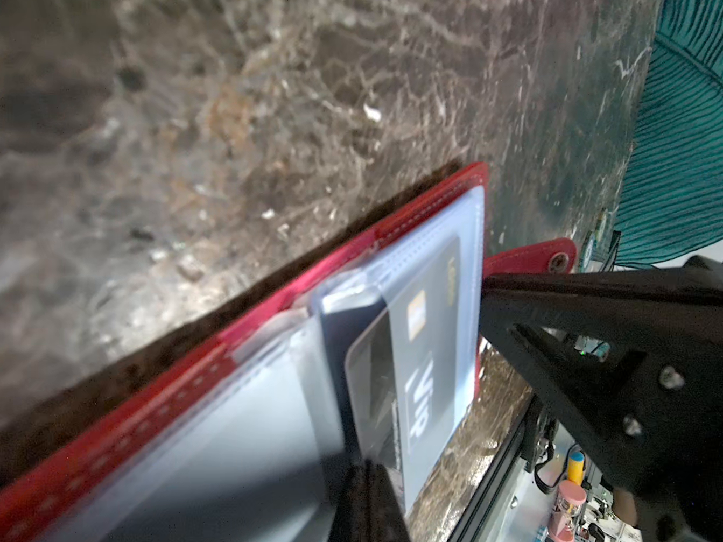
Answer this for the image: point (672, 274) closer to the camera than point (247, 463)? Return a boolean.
false
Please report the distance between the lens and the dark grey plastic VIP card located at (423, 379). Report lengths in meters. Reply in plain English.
It's about 0.108 m away.
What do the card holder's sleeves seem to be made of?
Clear, flexible plastic
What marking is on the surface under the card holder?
Pale, marble-like veins
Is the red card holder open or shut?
The red card holder is open.
